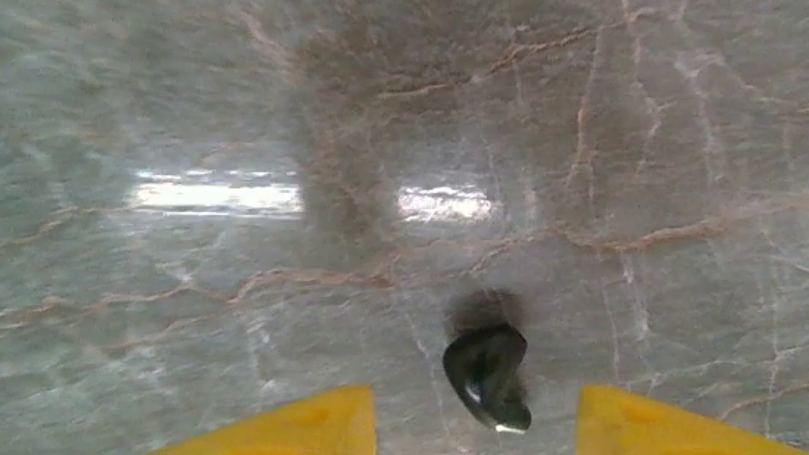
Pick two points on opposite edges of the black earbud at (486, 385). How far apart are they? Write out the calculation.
Real size ≈ 2.0 cm
Endpoints: (483, 326), (489, 426)
Size in the image = √((489 - 483)² + (426 - 326)²) = 100 px
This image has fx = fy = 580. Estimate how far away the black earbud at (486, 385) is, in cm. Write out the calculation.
Distance = focal length · real size / size in the image = 580 · 2.0 / 100 = 11.6 cm
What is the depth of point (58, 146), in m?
0.091
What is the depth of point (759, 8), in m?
0.084
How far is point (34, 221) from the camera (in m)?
0.098
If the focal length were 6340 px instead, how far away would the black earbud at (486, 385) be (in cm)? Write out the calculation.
Distance = focal length · real size / size in the image = 6340 · 2.0 / 100 = 126.8 cm
